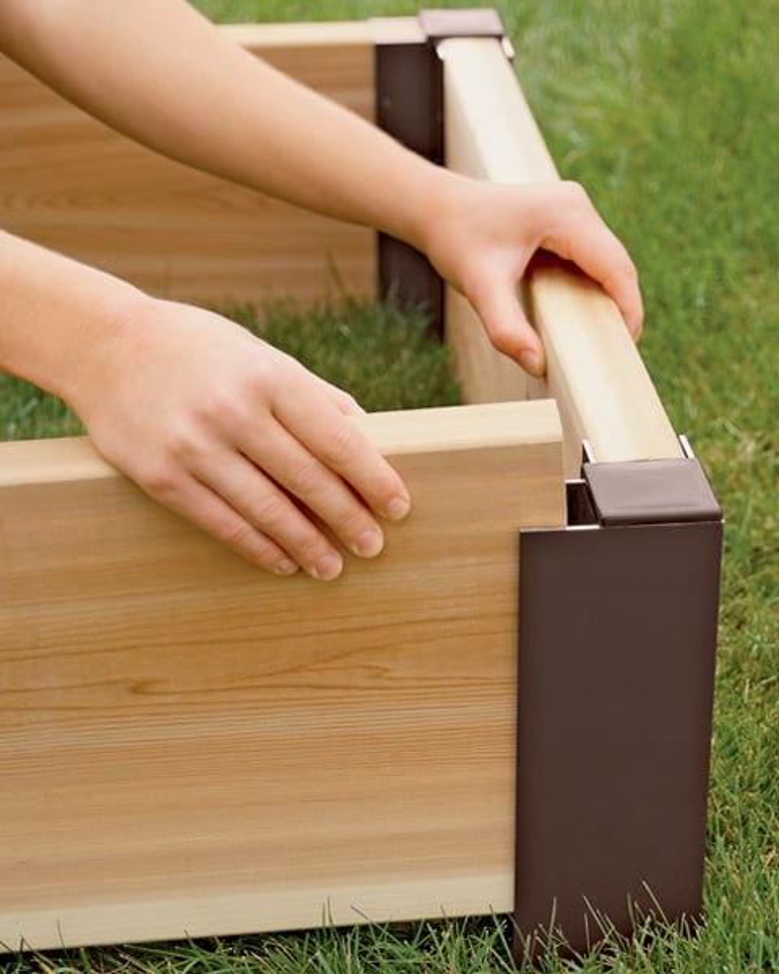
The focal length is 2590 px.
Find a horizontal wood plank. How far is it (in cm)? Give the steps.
Location: (550, 286)
Endpoints: (456, 39), (625, 458)
Span in pixels = √((625 - 456)² + (458 - 39)²) = 452 px
True span ≈ 25.1 cm
Depth = focal length · true span / span in pixels = 2590 · 25.1 / 452 = 143.8 cm
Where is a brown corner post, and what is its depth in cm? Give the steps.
Location: (617, 703)
Endpoints: (588, 947), (641, 465)
Span in pixels = √((641 - 588)² + (947 - 465)²) = 485 px
True span ≈ 23.8 cm
Depth = focal length · true span / span in pixels = 2590 · 23.8 / 485 = 127.1 cm
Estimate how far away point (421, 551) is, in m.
1.240
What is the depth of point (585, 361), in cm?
137.8
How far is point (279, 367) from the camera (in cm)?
119.5
